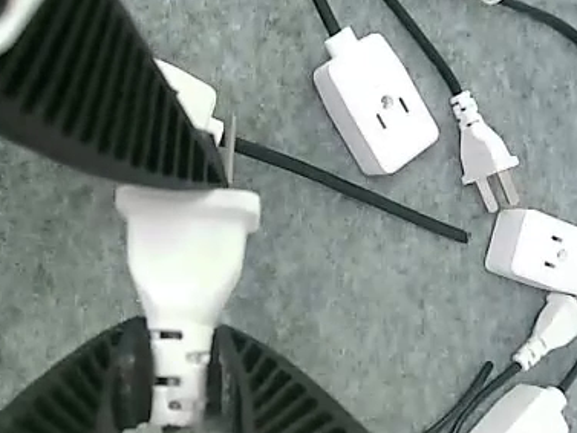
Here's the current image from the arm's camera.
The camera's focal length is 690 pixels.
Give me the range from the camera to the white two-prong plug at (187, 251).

13.6cm.

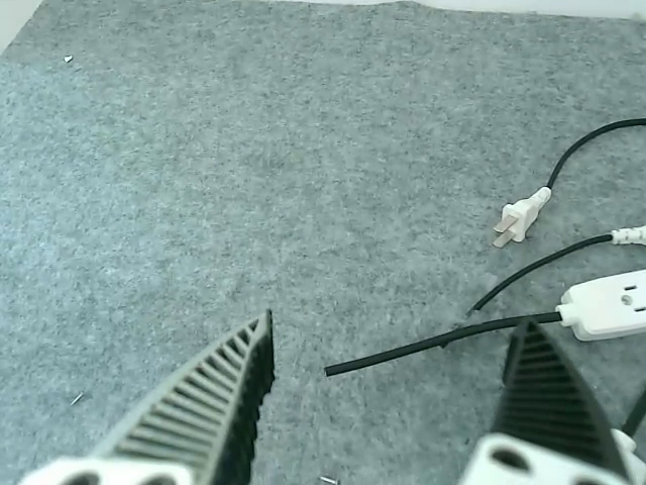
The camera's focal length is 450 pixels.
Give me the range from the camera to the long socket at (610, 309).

23.9cm.

